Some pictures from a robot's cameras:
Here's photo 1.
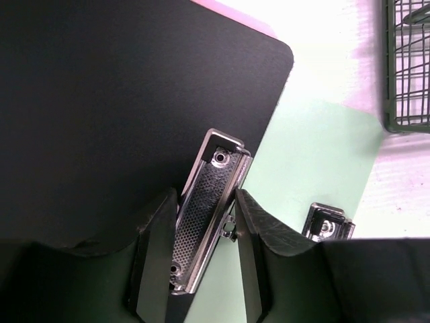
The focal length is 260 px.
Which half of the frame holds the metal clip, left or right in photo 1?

right

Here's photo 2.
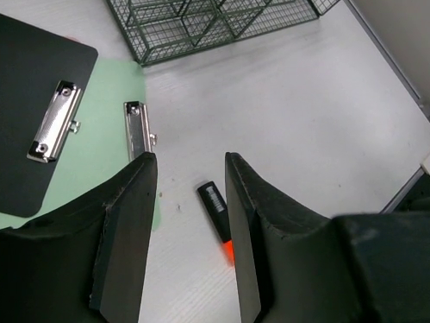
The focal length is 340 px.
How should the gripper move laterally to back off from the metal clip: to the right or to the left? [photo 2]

right

